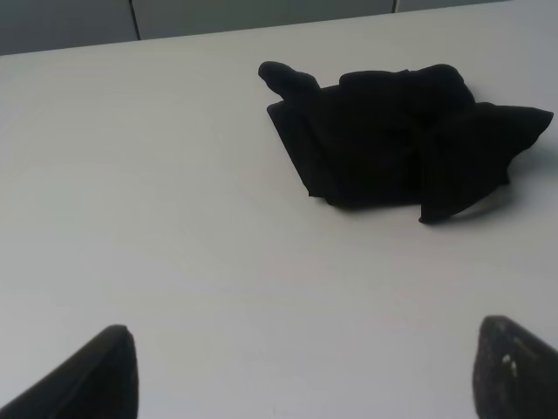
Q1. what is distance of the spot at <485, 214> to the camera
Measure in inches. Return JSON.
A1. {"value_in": 19}

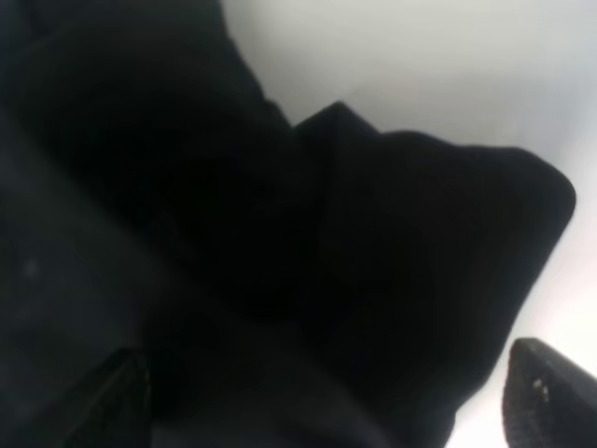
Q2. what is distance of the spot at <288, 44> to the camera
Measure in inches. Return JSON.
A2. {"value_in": 8}

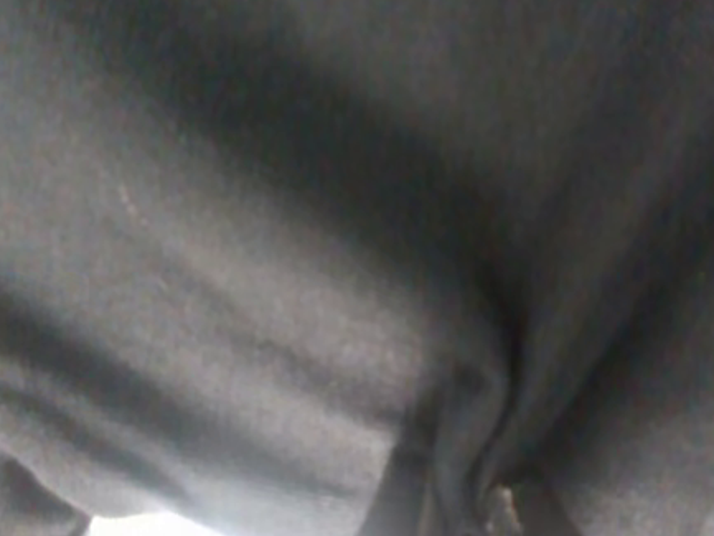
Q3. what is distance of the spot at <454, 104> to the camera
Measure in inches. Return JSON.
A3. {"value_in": 4}

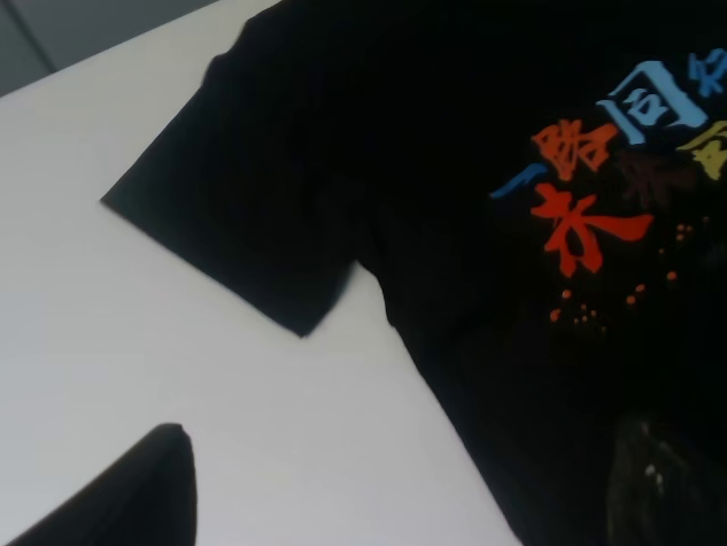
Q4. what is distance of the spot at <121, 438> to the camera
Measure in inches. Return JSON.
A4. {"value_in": 17}

